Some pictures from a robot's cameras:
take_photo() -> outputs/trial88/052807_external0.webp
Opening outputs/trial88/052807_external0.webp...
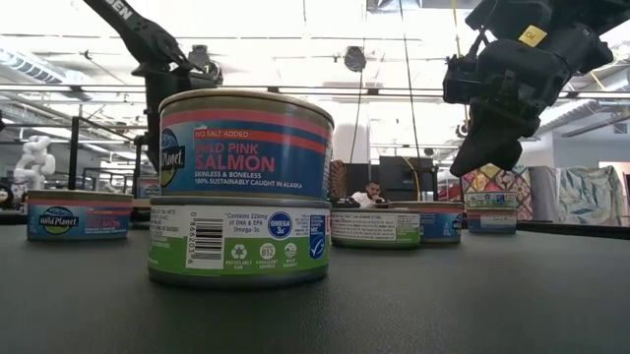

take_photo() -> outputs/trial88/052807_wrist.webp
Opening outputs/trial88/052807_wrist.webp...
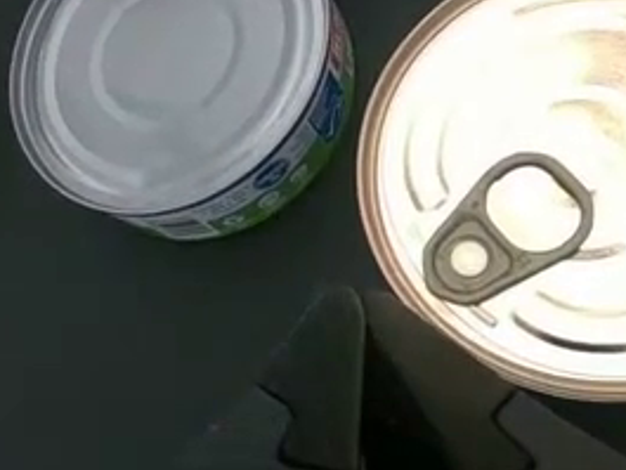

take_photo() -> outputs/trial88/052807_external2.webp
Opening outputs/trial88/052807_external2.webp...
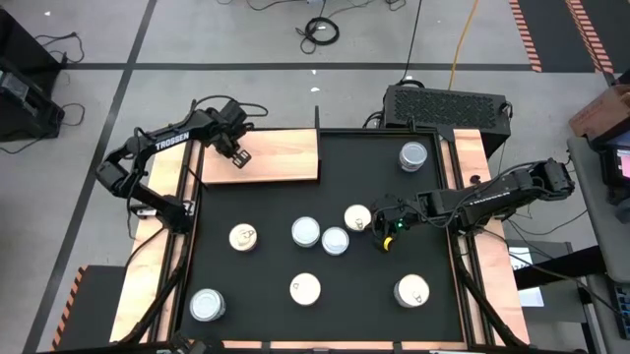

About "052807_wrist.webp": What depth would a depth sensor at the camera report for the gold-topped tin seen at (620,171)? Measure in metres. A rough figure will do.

0.14 m.

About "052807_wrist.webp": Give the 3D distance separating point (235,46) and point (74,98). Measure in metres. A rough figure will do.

0.04 m.

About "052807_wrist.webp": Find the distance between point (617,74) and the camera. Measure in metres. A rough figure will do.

0.14 m.

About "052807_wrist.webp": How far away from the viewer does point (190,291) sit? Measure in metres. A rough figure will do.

0.20 m.

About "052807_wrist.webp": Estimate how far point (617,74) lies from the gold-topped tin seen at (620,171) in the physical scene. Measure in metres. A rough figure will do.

0.02 m.

